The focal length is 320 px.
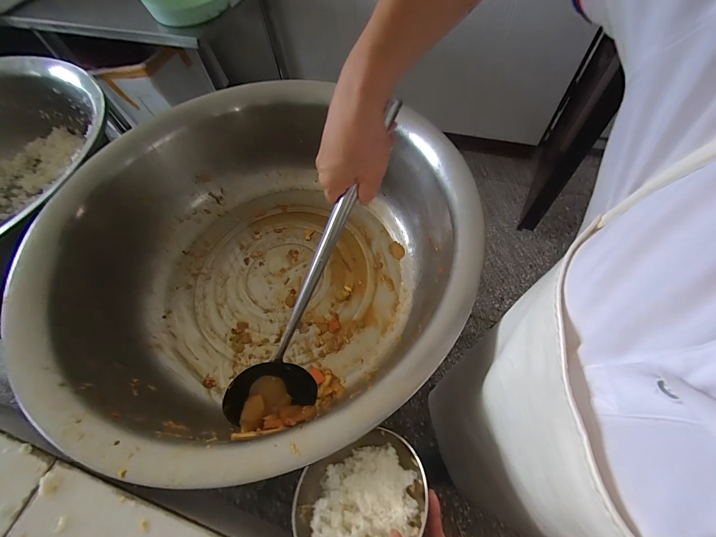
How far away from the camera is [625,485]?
0.157 meters

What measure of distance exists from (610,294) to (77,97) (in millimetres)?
1223

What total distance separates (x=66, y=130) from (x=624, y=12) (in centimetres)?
135.5

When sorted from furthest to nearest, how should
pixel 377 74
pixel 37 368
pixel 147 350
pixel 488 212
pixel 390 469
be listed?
pixel 488 212 → pixel 147 350 → pixel 37 368 → pixel 390 469 → pixel 377 74

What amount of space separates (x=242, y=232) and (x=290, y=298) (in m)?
0.248

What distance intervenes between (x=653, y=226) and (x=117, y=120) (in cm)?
236.1

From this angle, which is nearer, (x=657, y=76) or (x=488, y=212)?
(x=657, y=76)

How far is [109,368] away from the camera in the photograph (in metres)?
0.554

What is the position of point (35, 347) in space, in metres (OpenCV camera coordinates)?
(-0.471, 0.115, 0.460)

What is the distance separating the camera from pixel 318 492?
0.384m

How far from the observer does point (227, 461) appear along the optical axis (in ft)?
1.207

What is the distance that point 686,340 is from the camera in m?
0.142

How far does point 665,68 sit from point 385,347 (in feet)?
1.797

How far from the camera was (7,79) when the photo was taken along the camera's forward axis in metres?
0.870

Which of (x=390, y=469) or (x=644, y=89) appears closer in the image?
(x=644, y=89)

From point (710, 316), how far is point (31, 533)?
62.1 cm

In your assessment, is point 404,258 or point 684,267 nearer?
point 684,267

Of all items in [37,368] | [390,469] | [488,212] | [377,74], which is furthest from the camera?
[488,212]

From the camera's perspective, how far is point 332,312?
703mm

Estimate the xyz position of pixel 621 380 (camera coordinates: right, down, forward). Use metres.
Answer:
(0.140, 0.060, 0.168)

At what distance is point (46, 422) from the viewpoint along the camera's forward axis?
393 millimetres

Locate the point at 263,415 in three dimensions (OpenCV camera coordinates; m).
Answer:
(-0.139, 0.215, 0.461)

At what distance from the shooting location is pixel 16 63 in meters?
0.871
